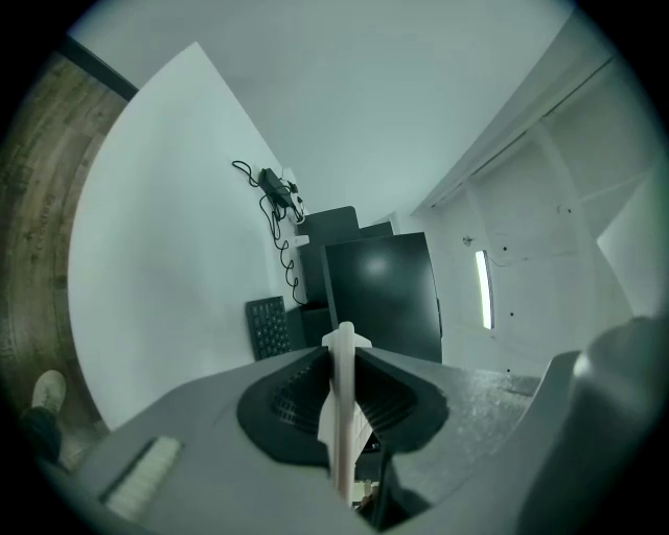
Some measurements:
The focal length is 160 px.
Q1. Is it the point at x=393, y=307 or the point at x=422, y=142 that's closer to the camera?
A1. The point at x=393, y=307

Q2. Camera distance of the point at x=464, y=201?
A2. Approximately 84.4 inches

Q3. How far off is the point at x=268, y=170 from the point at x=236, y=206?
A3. Approximately 6.4 inches

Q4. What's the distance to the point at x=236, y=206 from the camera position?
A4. Approximately 10.2 inches

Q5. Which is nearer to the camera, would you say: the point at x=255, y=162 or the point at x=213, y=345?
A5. The point at x=213, y=345

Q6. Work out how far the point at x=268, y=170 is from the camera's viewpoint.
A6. Approximately 13.9 inches

